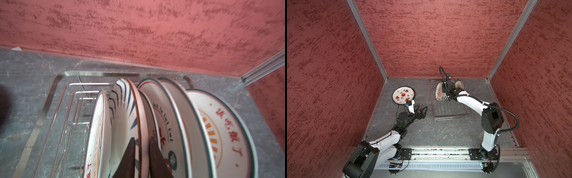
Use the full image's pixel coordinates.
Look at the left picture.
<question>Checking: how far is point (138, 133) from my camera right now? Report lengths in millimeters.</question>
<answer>around 85 millimeters</answer>
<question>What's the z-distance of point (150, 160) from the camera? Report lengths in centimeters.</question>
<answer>around 6.8 centimeters</answer>
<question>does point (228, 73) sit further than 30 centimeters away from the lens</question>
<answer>yes</answer>
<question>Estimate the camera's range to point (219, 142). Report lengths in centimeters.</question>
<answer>around 16.0 centimeters</answer>
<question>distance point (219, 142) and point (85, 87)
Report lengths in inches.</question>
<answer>around 14.0 inches</answer>
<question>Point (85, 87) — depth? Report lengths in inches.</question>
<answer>around 12.8 inches</answer>
